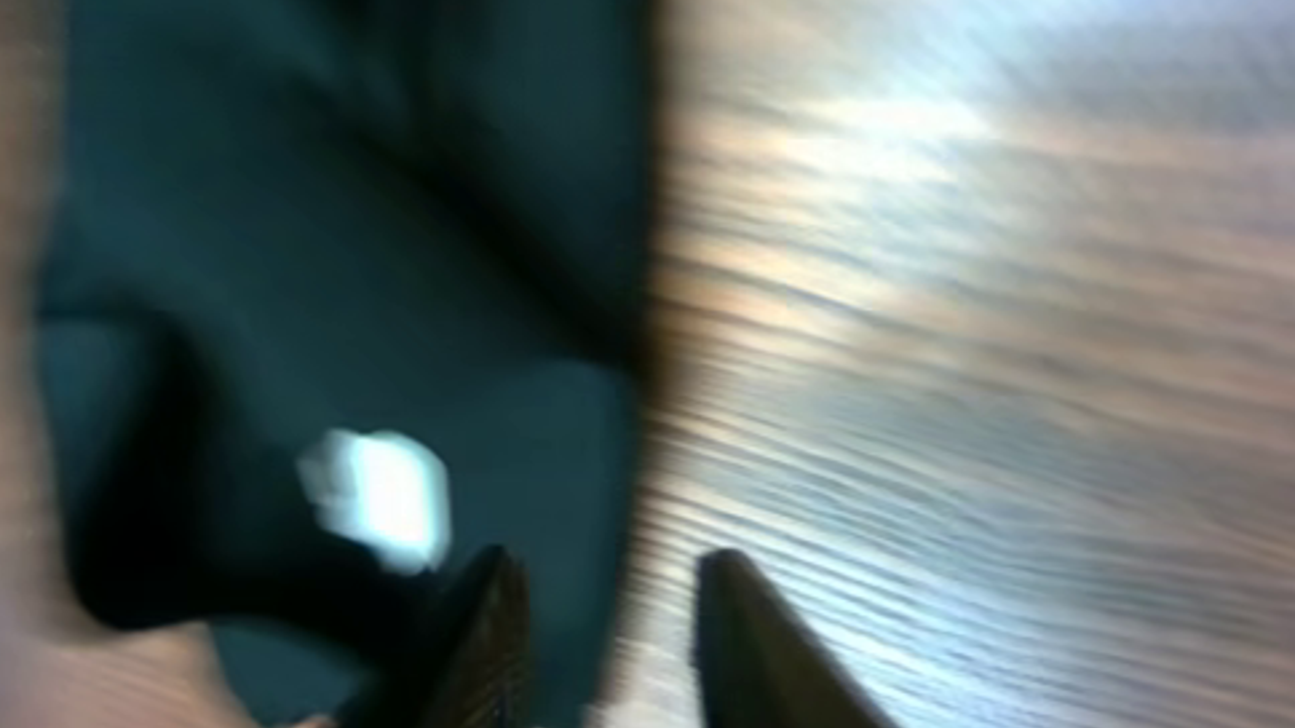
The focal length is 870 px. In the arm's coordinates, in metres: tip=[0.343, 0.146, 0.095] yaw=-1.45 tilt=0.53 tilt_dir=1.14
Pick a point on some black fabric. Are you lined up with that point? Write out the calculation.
Black fabric: at (343, 242)
Where the gripper would land: (819, 377)
Error right in the image ≈ -0.109 m
Error up in the image ≈ 0.024 m
Image right, in the arm's axes = (cos(yaw), sin(yaw)) = (cos(-1.45), sin(-1.45)) = (0.121, -0.993)
Image up, in the arm's axes = (-sin(yaw), cos(yaw)) = (0.993, 0.121)
Move = error right × image right + error up × image up = -0.109 × (0.121, -0.993) + 0.024 × (0.993, 0.121) = (0.011, 0.111) m
New position = tip + move = (0.343, 0.146) + (0.011, 0.111) = (0.354, 0.257) m
Distance to move = √(0.011² + 0.111²) = 0.112 m
Lined up (within 0.02 m)? 0.112 ≥ 0.02, so no
